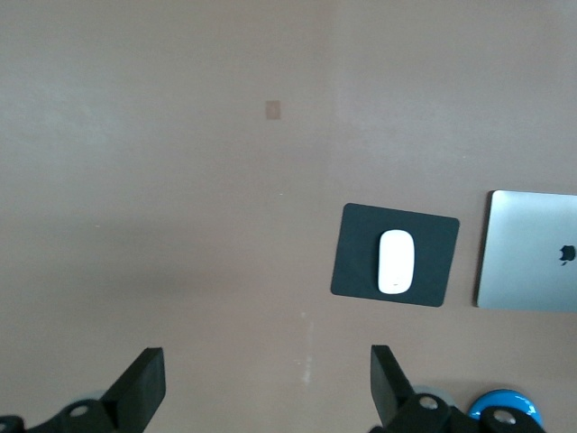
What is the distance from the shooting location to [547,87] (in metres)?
0.578

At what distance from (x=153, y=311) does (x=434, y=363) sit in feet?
1.684

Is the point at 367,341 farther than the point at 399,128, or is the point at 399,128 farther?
the point at 367,341

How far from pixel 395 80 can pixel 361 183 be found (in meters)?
0.174

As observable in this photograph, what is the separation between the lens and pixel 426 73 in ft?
1.856

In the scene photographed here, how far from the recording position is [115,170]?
564mm

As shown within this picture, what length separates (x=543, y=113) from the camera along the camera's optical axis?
22.98 inches

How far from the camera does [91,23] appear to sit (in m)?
0.532

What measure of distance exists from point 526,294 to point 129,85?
2.508 feet

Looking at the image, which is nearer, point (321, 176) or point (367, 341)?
point (321, 176)

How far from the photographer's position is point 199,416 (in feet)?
2.075

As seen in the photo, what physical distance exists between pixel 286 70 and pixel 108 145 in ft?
1.015

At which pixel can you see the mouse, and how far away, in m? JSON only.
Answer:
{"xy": [396, 262], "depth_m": 0.587}

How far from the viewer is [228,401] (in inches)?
24.84

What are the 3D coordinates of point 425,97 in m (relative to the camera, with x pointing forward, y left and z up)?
(0.571, -0.220, 0.202)

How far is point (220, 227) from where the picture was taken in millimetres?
585

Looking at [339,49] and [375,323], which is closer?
[339,49]

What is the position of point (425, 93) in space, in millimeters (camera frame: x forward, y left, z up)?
(570, -219, 209)
